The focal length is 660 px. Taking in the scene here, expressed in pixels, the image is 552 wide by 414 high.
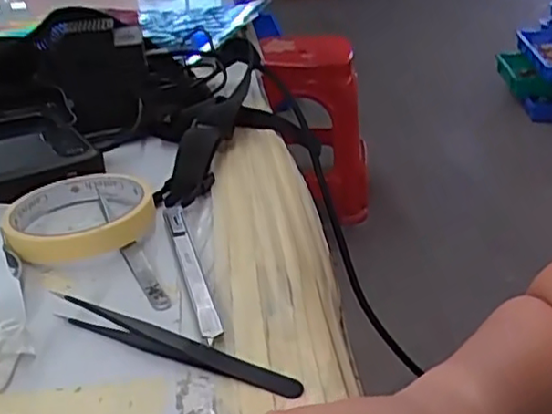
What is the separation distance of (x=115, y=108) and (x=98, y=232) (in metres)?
0.222

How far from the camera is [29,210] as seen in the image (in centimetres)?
41.6

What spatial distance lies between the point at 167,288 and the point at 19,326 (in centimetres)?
7.6

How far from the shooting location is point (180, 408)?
0.906ft

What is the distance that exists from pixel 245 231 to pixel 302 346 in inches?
3.83

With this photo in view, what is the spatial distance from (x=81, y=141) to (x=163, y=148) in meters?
0.076

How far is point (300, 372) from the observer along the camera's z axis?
0.952 feet

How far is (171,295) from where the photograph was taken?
0.344 m

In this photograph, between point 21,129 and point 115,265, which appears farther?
point 21,129

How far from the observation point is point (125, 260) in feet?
1.214

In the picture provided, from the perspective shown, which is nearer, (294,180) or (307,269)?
(307,269)

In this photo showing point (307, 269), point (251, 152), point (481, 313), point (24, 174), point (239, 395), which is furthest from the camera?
point (481, 313)

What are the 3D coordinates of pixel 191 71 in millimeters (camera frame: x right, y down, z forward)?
(-79, -126, 610)

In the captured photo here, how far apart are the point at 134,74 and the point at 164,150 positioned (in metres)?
0.106

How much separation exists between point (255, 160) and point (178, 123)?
8.9cm

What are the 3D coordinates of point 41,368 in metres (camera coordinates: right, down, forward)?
(-0.107, 0.074, 0.299)

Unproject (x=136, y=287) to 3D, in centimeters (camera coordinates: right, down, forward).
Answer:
(-7.5, 4.3, 35.2)

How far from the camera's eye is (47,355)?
0.308 meters

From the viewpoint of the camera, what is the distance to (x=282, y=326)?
0.318 m

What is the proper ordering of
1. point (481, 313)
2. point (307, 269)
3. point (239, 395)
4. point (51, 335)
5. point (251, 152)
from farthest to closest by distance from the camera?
1. point (481, 313)
2. point (251, 152)
3. point (307, 269)
4. point (51, 335)
5. point (239, 395)

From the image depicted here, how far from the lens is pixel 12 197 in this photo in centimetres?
42.3

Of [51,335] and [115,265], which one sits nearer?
[51,335]

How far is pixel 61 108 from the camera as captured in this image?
1.724 feet
